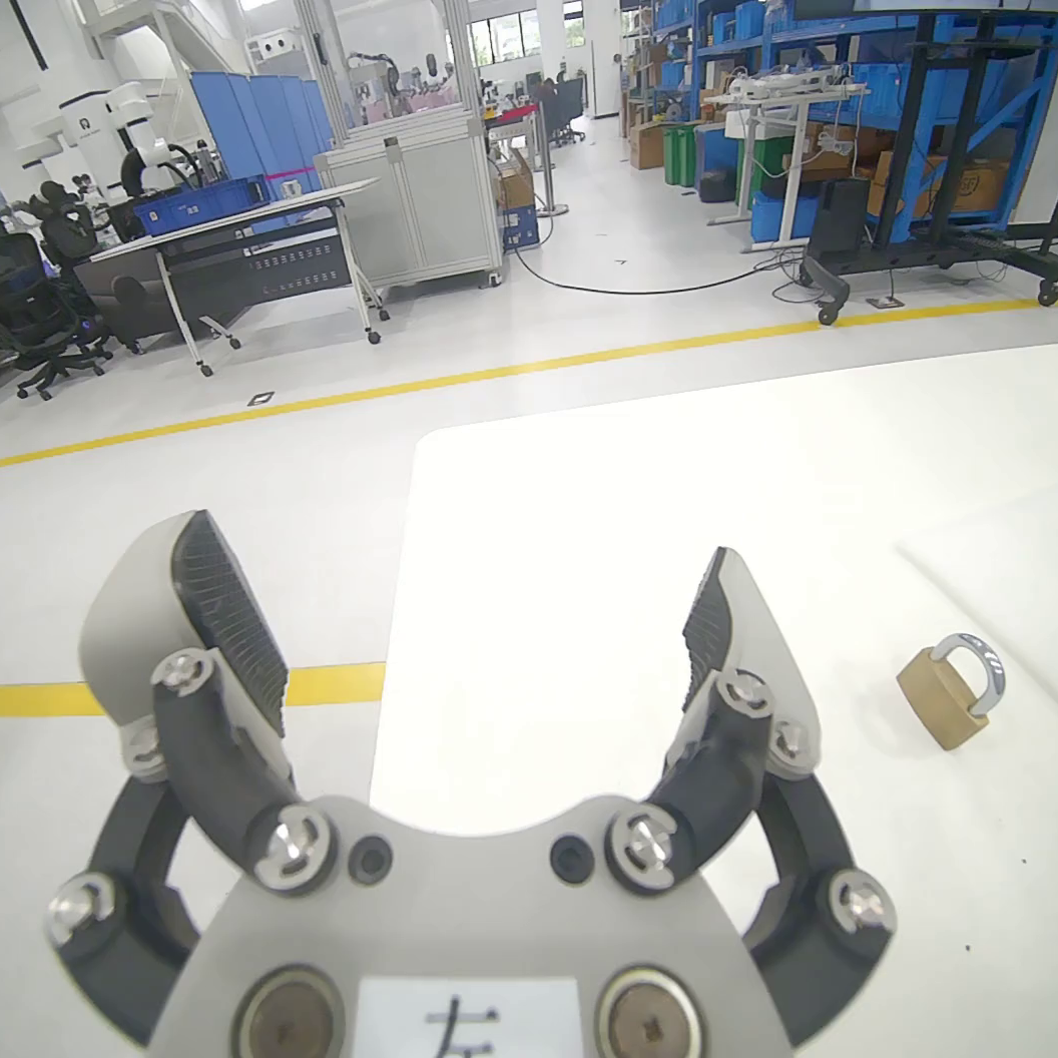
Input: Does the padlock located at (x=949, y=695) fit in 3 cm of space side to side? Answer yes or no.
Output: No
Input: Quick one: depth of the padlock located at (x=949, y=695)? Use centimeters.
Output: 23.4
